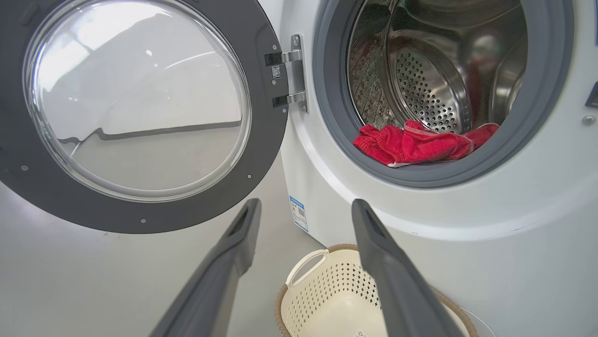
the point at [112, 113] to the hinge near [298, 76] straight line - 31.4 cm.
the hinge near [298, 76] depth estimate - 44.6 cm.
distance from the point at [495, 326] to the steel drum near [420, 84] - 56.1 cm.
